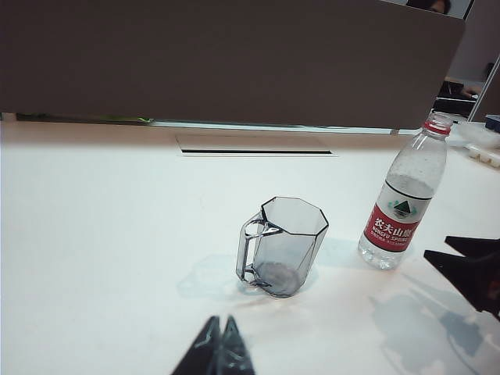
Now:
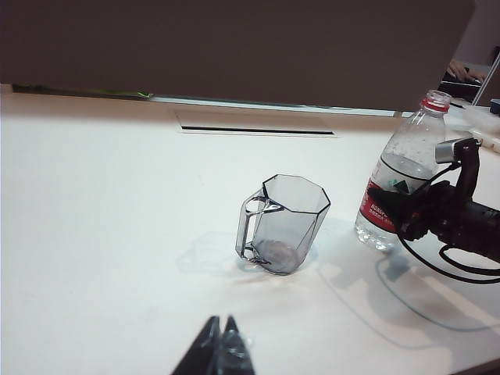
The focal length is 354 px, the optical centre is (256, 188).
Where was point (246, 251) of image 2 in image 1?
[247, 273]
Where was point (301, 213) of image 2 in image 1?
[300, 235]
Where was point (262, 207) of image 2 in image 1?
[261, 230]
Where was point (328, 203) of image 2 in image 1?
[326, 224]
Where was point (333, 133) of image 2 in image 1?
[331, 152]
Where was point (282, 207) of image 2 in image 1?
[281, 229]
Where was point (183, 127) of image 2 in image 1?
[183, 151]
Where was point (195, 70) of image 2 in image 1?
[194, 95]
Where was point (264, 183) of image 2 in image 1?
[262, 206]
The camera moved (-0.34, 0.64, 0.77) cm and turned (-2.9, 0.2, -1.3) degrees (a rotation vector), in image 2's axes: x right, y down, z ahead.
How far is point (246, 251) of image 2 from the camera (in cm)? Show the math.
Match in image 1: (247, 273)
Lens distortion: small
Corrected for the turn = (247, 273) rotated by (2.9, -0.2, 1.3) degrees = (244, 254)
Disparity in y = 254 − 251 = 3 px, too small to triangulate
Estimated depth ≈ 43.7 cm
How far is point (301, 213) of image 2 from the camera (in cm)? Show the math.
Match in image 1: (300, 235)
Lens distortion: small
Corrected for the turn = (300, 235) rotated by (2.9, -0.2, 1.3) degrees = (298, 218)
Disparity in y = 218 − 213 = 5 px, too small to triangulate
Estimated depth ≈ 38.7 cm
